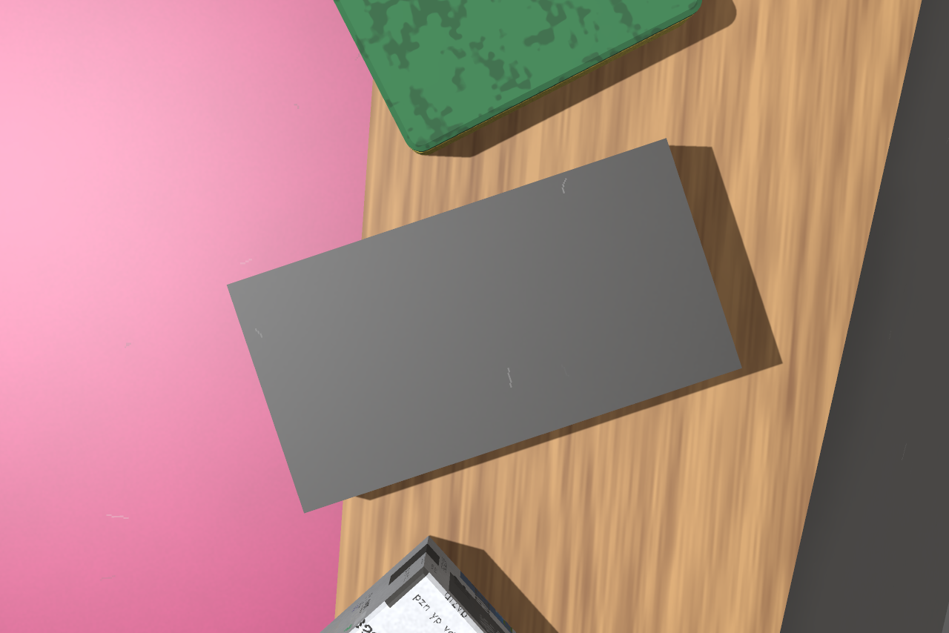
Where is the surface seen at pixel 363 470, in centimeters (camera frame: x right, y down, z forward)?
(-1.9, 2.7, 37.5)

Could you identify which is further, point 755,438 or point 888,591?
point 755,438

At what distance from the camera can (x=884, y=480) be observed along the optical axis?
348 millimetres

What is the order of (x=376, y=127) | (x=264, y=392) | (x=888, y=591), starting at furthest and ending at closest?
(x=376, y=127) > (x=264, y=392) > (x=888, y=591)

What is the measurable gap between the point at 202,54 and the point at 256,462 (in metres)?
0.078

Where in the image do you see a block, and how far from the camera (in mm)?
[485,325], 374 mm

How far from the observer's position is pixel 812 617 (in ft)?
1.256

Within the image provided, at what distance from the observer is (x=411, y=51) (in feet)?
1.239

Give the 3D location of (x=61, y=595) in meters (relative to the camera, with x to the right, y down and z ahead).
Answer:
(-0.079, 0.053, 0.414)

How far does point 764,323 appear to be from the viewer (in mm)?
409

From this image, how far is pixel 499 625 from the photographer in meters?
0.399

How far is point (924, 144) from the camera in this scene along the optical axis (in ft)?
1.230

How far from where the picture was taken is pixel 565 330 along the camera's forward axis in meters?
0.374

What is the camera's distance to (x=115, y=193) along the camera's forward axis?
41.1cm

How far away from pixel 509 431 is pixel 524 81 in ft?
0.200

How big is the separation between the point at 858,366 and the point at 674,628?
63 mm

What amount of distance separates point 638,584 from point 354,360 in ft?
0.255

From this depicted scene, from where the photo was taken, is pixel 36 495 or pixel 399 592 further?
pixel 36 495
